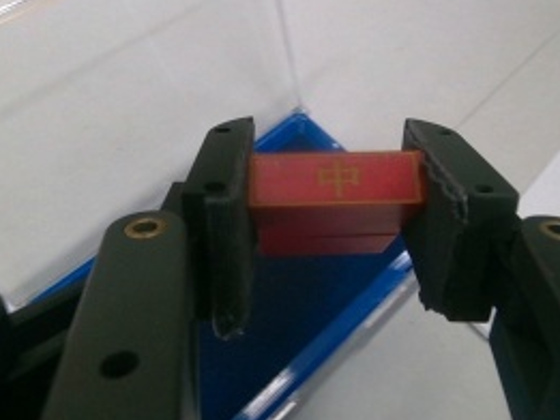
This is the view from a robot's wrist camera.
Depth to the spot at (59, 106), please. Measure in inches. 6.8 inches or so.
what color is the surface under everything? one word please white
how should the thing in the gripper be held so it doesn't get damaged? grip it gently by its two ends so it doesn't get crushed or slip out.
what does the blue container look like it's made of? it looks like it's made of shiny plastic.
